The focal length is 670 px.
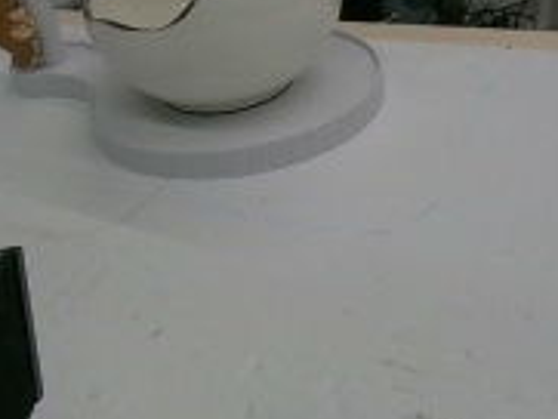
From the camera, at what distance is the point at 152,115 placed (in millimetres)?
363

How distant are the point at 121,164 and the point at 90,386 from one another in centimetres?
15.1

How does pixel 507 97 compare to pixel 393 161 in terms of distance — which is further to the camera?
pixel 507 97

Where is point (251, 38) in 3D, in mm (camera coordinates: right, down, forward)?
(-13, -77, 310)

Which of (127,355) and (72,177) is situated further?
(72,177)

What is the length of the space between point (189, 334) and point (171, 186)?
10.5cm

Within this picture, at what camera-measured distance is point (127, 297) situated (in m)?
0.262

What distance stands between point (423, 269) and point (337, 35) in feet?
0.702

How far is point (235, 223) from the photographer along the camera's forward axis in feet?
0.969

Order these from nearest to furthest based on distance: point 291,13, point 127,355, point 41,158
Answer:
point 127,355 → point 291,13 → point 41,158

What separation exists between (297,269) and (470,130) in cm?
12.9

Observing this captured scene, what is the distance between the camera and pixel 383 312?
0.783ft

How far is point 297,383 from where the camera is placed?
21.7cm

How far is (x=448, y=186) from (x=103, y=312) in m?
0.157

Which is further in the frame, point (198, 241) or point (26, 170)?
point (26, 170)

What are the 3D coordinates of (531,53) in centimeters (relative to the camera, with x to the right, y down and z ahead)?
(14.9, -9.2, 40.0)

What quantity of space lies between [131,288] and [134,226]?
0.145 feet

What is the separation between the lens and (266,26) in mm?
309

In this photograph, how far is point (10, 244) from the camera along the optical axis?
11.92 inches

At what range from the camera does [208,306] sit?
0.252 metres

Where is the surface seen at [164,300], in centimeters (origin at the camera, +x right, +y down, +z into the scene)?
(-4.4, 3.5, 25.9)

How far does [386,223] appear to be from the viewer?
0.282m

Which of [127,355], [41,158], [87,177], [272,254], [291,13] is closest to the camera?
[127,355]
